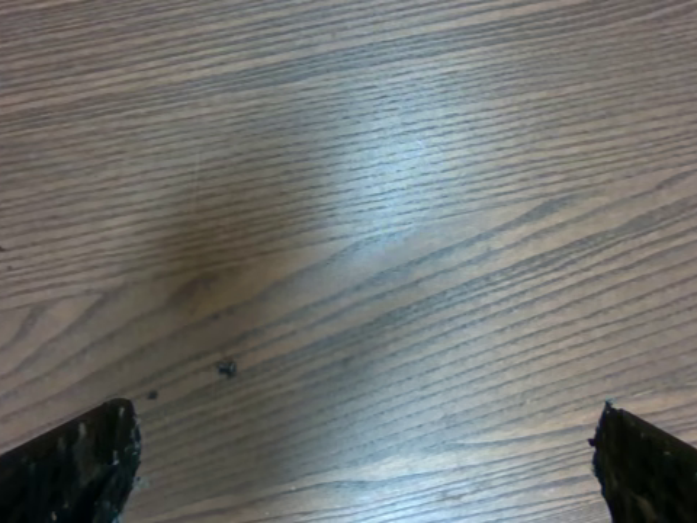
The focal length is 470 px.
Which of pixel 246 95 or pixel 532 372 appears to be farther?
pixel 532 372

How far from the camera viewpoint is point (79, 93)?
228 mm

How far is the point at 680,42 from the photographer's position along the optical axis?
237 millimetres

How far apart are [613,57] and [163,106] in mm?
228

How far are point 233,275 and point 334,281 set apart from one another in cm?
5.1

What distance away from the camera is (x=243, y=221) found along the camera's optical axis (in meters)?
0.24

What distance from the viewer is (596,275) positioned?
0.817 feet

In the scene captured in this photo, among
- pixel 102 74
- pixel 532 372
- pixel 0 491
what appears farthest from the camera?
pixel 532 372

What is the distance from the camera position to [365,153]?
0.24 m

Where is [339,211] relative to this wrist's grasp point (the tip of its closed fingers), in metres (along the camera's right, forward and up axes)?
(-0.009, 0.144, 0.059)

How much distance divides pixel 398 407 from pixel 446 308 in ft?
0.19

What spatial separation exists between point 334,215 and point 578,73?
146 mm

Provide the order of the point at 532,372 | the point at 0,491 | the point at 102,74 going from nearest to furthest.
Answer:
the point at 0,491 → the point at 102,74 → the point at 532,372

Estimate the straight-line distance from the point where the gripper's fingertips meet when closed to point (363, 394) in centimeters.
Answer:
16.0

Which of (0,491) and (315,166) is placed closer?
(0,491)

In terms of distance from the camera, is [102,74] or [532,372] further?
[532,372]

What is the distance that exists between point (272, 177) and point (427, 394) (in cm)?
13.9

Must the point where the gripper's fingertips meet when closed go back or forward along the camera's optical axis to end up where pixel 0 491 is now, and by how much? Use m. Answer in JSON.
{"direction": "back", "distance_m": 0.032}

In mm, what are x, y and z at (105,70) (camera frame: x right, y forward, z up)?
(-114, 227, 90)

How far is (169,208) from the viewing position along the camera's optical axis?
23.5 centimetres

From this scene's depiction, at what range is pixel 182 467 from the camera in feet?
0.82

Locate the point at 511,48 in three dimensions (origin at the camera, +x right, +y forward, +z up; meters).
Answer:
(0.083, 0.234, 0.108)

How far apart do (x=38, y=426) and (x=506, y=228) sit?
259 mm

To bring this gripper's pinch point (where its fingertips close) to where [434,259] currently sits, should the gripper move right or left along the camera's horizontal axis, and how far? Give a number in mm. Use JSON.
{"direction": "right", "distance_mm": 41}

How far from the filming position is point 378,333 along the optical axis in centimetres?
24.7

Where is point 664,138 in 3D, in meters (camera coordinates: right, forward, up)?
(0.170, 0.242, 0.066)

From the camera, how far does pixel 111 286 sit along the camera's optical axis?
0.782ft
